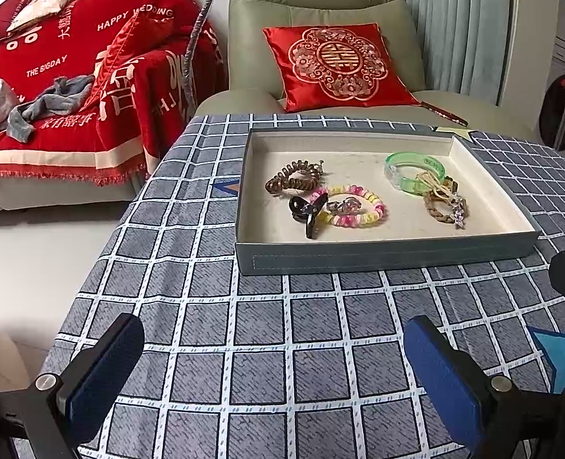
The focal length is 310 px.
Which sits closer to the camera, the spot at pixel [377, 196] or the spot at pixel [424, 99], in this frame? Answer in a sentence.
Comparing how far the spot at pixel [377, 196] and the spot at pixel [424, 99] are from the camera, the nearer is the spot at pixel [377, 196].

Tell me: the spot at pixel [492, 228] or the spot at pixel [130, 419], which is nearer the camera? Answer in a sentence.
When the spot at pixel [492, 228] and the spot at pixel [130, 419] are compared by distance to the camera, the closer is the spot at pixel [130, 419].

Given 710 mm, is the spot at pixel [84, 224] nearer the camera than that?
No.

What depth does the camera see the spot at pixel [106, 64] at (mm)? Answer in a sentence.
From the viewpoint of this photo, the spot at pixel [106, 64] is 831 mm away.

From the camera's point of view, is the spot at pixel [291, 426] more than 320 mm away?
No.

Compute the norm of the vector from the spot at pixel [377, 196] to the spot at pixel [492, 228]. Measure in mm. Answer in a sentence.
A straight line from the spot at pixel [377, 196] to the spot at pixel [492, 228] would be 135 mm long.

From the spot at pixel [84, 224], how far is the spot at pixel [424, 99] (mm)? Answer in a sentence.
Measured in 3D, the distance from the spot at pixel [84, 224] to the spot at pixel [424, 99] is 1414 mm.

